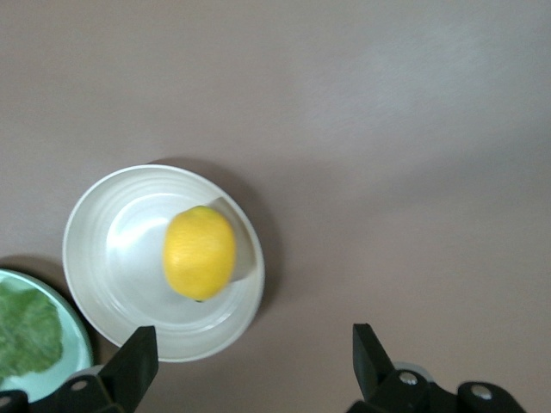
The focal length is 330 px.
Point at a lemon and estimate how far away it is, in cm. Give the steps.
Location: (200, 238)
Edge pixels: (199, 206), (199, 300)
Size in pixels = 300 - 206 = 94 px
Physical size ≈ 8.1 cm
Distance from the camera = focal length * physical size / size in pixels = 330 * 8.1 / 94 = 28.4 cm
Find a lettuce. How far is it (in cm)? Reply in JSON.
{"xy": [31, 348], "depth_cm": 35.7}
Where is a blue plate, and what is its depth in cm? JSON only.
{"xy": [39, 385], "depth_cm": 36.7}
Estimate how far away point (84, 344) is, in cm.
34.9
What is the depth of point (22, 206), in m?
0.348
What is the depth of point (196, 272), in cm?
27.2
